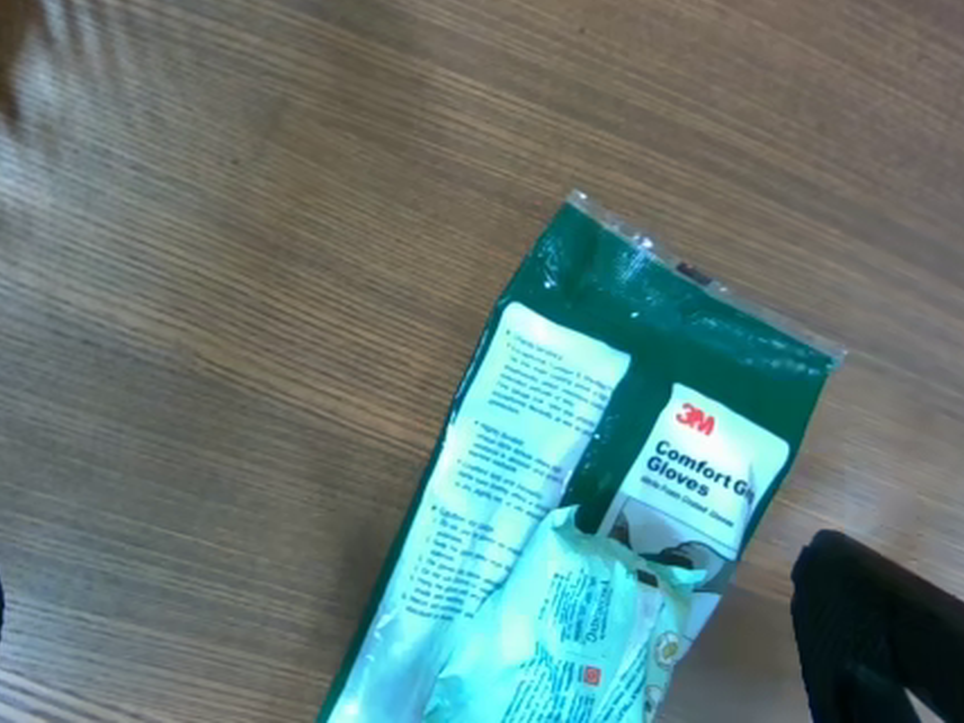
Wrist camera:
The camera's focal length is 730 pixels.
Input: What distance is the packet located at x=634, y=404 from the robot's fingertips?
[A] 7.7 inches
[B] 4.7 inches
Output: A
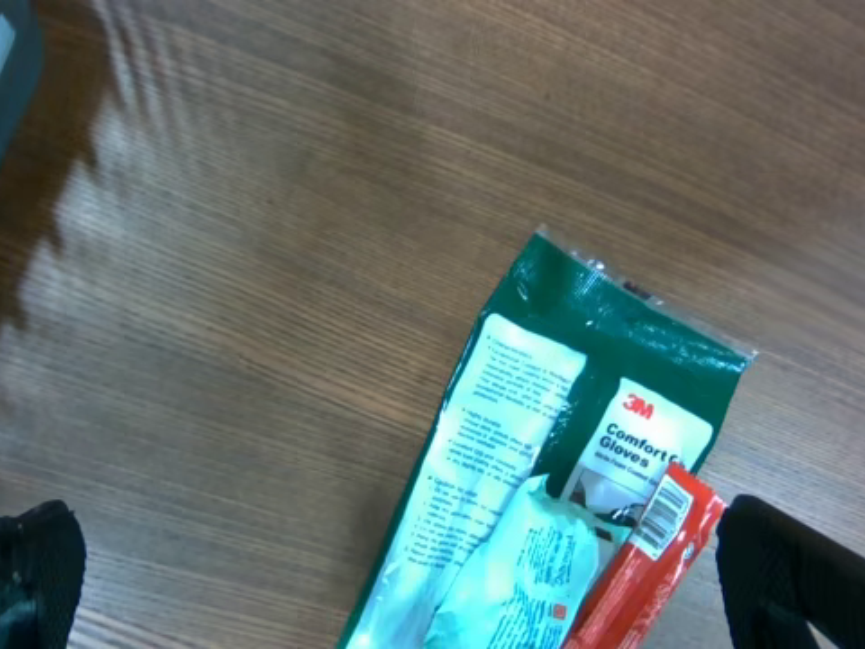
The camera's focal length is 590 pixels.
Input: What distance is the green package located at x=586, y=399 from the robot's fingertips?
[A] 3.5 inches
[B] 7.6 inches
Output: B
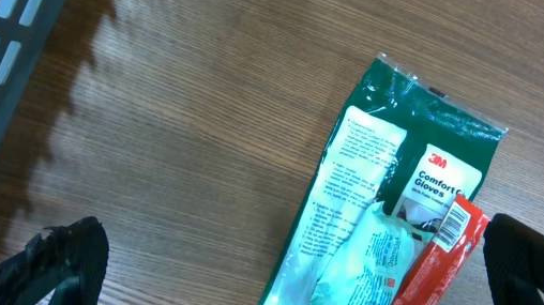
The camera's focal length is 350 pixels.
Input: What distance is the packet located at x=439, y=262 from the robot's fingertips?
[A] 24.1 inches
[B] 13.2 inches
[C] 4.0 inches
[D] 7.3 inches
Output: D
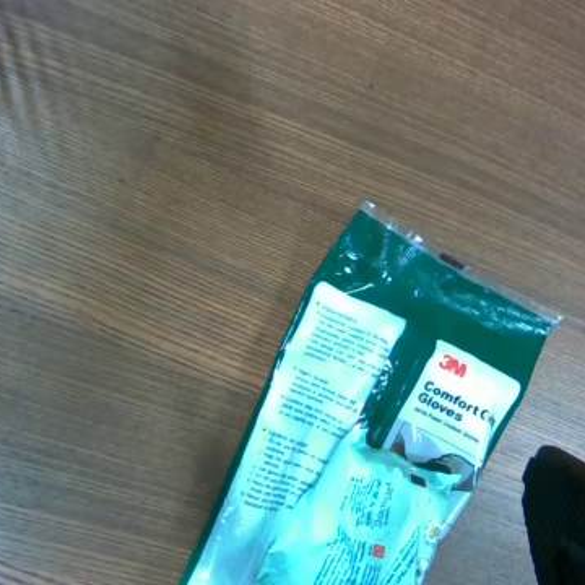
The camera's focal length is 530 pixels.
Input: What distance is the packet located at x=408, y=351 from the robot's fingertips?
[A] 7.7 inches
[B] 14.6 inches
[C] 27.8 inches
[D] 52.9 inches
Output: A
